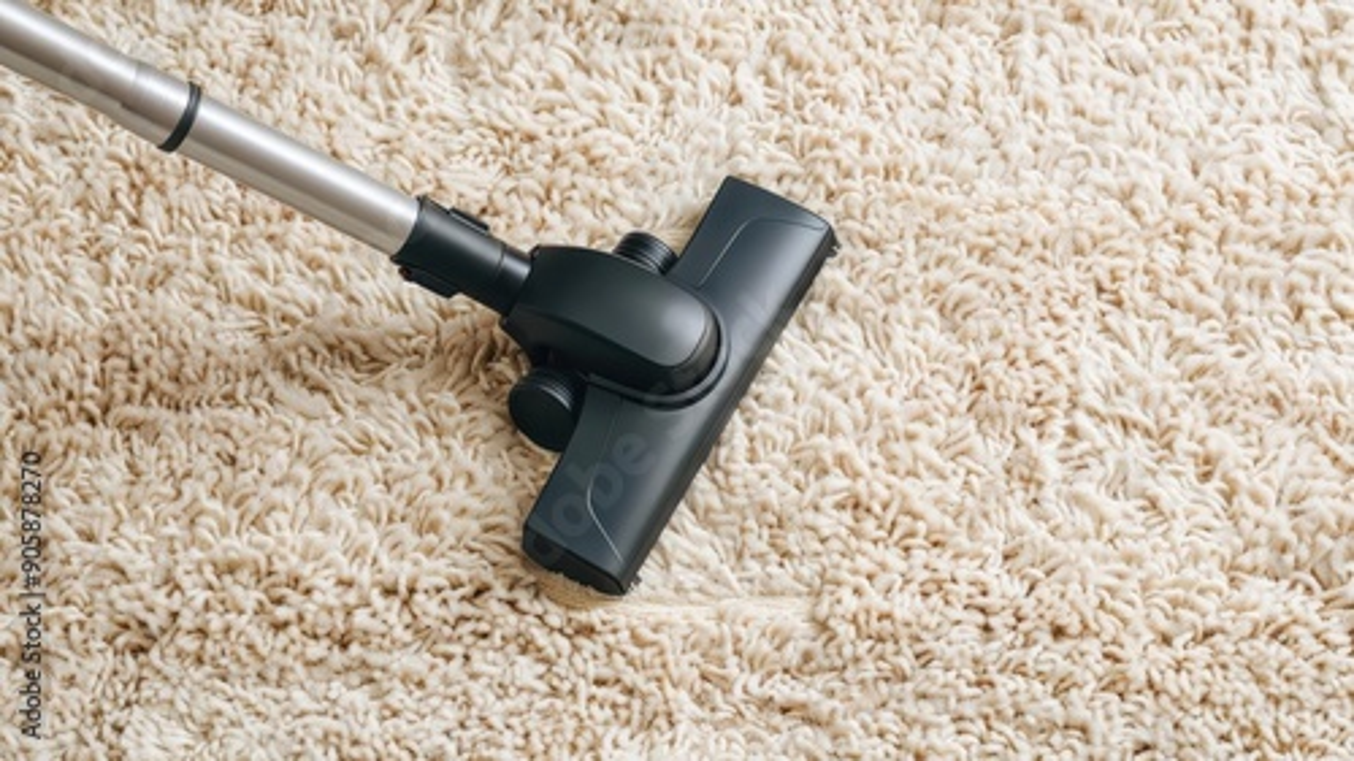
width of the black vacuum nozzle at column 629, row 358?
0.26 m
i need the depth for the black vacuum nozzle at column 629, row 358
1.42 m
